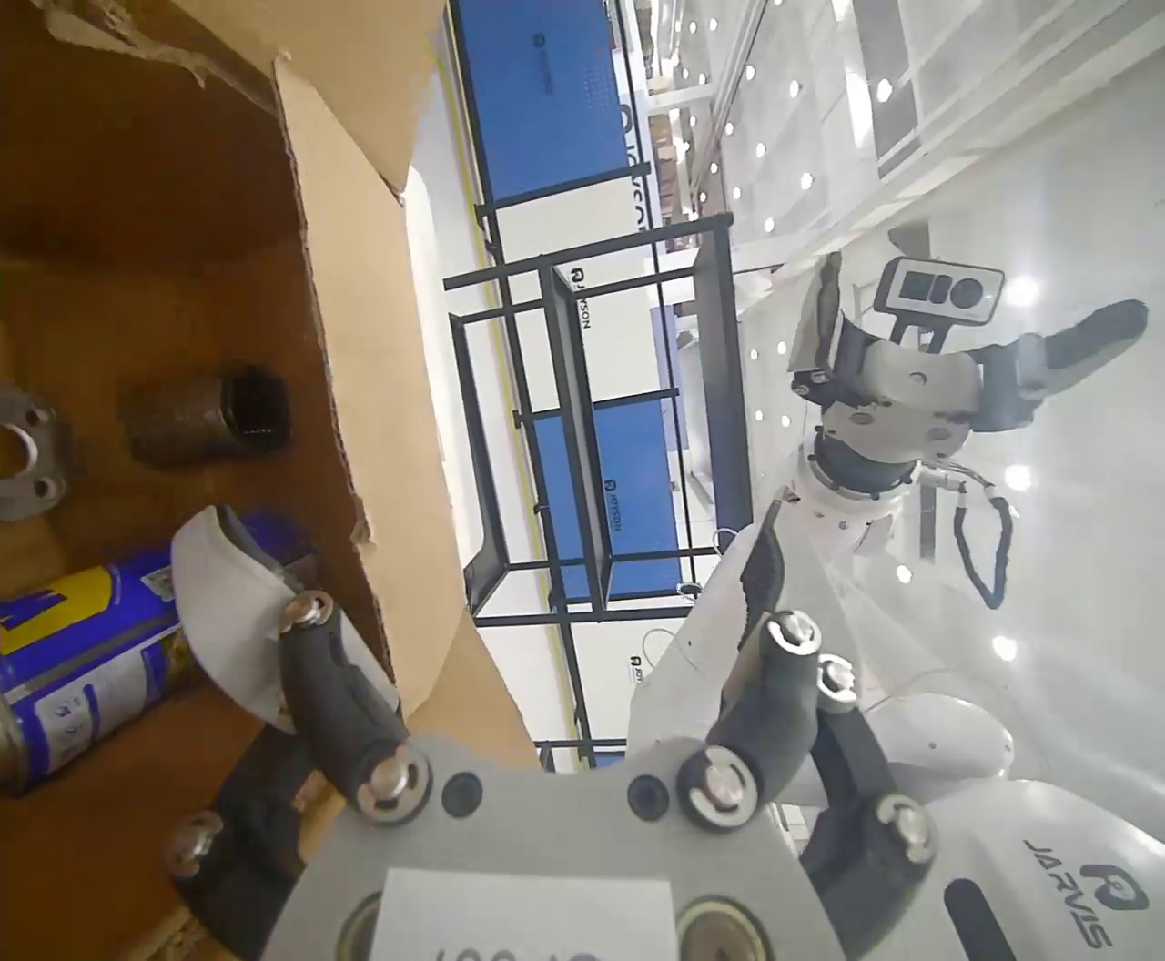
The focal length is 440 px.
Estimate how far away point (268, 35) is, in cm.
11.2
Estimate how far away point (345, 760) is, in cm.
6.5
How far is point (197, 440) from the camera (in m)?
0.195
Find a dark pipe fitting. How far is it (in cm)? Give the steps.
Pixel: (209, 421)
Edges: (128, 438), (290, 400)
Apparent size = sqrt((290 - 128)^2 + (438 - 400)^2) = 166 px
True size ≈ 7.6 cm
Distance from the camera = focal length * true size / apparent size = 440 * 7.6 / 166 = 20.1 cm
